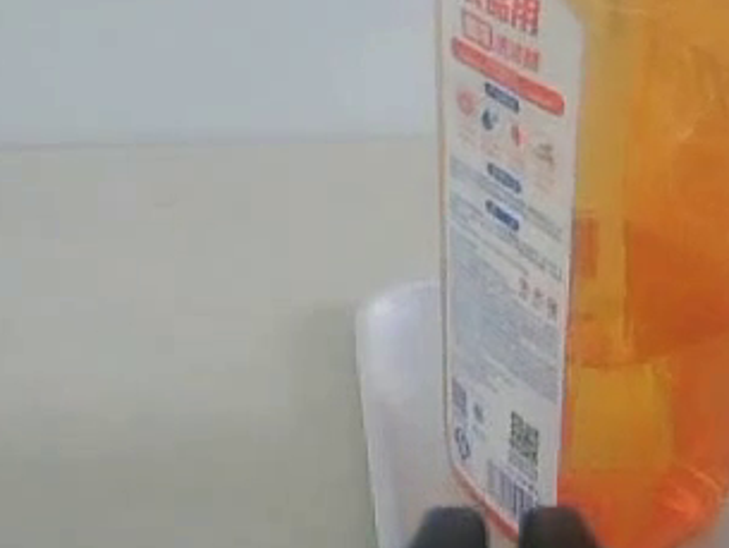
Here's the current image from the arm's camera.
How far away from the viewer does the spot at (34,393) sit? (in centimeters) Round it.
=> 48
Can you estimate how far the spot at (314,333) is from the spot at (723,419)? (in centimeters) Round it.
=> 22
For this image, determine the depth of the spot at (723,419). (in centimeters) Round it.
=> 34
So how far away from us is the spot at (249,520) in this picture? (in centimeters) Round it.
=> 41
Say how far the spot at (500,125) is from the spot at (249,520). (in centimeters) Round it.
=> 18
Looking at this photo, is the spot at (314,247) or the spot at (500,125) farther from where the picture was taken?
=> spot at (314,247)
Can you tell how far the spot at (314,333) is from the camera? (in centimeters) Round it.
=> 51
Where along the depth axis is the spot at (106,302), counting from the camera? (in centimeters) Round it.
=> 54
